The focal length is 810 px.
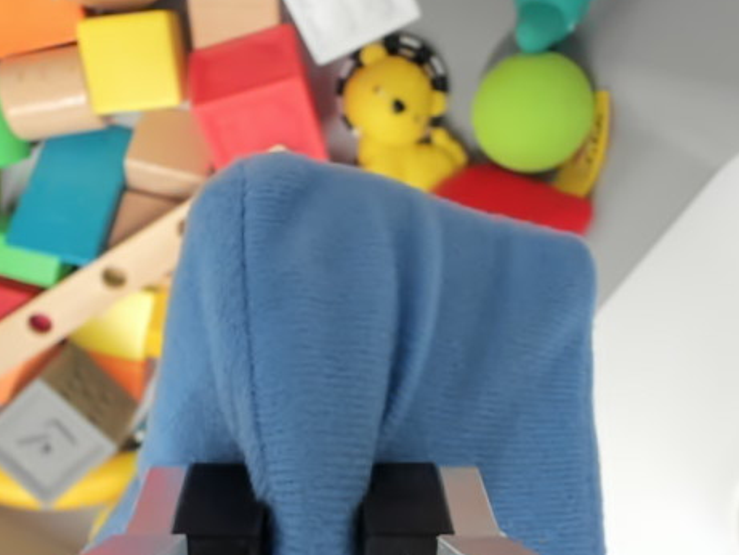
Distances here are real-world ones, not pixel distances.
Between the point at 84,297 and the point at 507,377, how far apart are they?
34.9cm

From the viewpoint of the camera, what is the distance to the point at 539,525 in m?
0.12

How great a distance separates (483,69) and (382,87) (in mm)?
66

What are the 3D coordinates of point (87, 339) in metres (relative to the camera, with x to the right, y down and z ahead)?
(-0.163, 0.036, 0.465)

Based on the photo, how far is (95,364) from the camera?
1.531ft

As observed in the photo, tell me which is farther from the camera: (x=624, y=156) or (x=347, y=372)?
(x=624, y=156)

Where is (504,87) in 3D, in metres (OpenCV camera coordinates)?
(0.067, -0.095, 0.407)

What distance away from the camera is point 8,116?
0.41m

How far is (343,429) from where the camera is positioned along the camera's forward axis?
0.353 feet

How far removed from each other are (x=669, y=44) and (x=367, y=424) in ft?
1.19

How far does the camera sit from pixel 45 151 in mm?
433

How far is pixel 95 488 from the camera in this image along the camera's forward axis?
0.48m

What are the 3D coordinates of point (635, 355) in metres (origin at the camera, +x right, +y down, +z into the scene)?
(0.164, 0.048, 0.506)

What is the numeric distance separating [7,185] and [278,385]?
40.7 cm

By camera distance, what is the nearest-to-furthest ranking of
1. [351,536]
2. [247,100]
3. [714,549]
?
[351,536] < [247,100] < [714,549]

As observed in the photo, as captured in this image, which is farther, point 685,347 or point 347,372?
point 685,347

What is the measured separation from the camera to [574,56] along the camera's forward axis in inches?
16.86

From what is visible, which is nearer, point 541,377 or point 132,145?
point 541,377

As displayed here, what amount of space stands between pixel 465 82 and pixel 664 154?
11.2 cm

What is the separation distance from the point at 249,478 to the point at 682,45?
0.37 meters

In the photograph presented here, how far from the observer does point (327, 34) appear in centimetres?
39.0

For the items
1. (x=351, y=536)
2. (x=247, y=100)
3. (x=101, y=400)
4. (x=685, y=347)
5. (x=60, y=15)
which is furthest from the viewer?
(x=685, y=347)

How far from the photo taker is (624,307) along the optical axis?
49.6 cm
